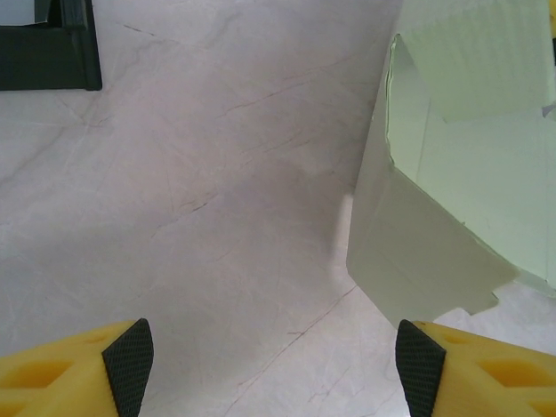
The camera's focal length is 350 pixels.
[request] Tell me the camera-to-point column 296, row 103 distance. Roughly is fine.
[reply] 9in
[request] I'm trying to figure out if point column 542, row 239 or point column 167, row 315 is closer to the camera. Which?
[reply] Point column 167, row 315
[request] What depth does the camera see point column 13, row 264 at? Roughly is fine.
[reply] 6in
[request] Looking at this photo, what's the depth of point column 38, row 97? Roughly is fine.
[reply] 7in
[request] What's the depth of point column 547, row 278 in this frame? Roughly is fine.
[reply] 9in
